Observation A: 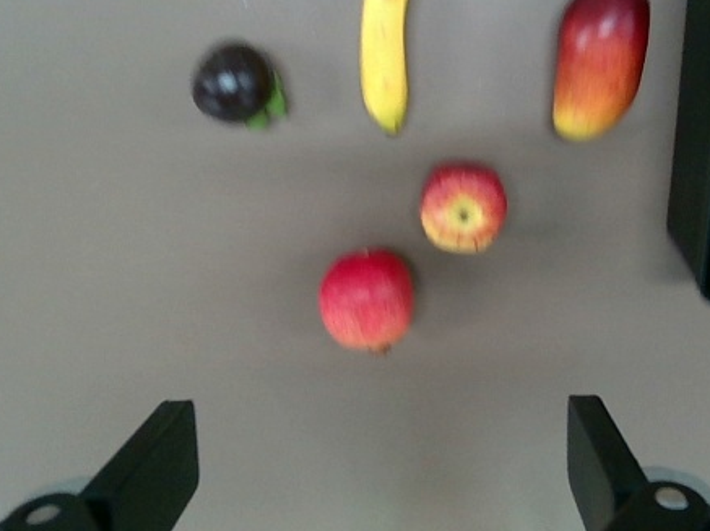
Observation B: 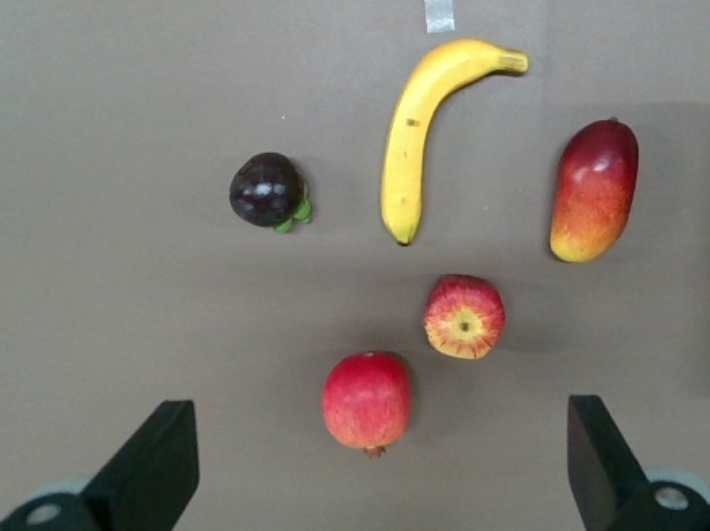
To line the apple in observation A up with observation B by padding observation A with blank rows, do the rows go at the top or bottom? top
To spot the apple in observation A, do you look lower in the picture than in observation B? no
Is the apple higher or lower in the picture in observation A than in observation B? higher
